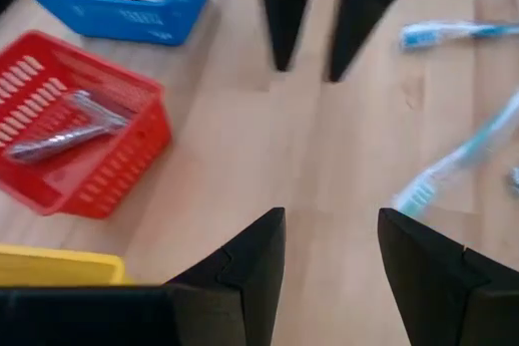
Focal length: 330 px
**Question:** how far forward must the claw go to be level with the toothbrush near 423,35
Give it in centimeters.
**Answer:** 23.8 centimeters or so.

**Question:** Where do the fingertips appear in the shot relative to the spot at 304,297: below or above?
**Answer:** In the shot, the fingertips are above the spot at 304,297.

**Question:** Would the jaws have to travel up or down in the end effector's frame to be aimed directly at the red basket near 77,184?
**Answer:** Move the gripper down.

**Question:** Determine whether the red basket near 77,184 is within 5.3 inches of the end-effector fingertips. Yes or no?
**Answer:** no

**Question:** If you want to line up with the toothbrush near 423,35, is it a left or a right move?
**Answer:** Hmm, right.

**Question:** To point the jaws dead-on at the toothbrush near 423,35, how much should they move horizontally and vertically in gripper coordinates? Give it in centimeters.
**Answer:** Move 10.3 centimeters right and 7.0 centimeters up.

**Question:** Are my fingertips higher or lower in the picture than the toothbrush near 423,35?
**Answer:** The fingertips are lower in the picture.

